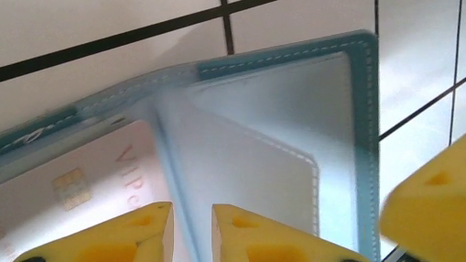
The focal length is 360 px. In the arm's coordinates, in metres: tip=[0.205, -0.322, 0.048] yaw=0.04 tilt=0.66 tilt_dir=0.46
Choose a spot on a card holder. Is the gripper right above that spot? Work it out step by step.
Card holder: pixel (281, 132)
Where the gripper would land: (134, 173)
Gap right in the image: about 0.067 m
Gap up in the image: about 0.002 m
Image right, in the arm's axes = (cos(yaw), sin(yaw)) = (cos(0.04), sin(0.04)) = (0.999, 0.040)
Image up, in the arm's axes = (-sin(yaw), cos(yaw)) = (-0.040, 0.999)
Move = gap right * image right + gap up * image up = 0.067 * (0.999, 0.040) + 0.002 * (-0.040, 0.999) = (0.067, 0.005) m
Goal = tip + move = (0.205, -0.322) + (0.067, 0.005) = (0.272, -0.317) m
Distance to move = sqrt(0.067^2 + 0.005^2) = 0.067 m
Lined up (within 0.02 m)? 0.067 >= 0.02, so no
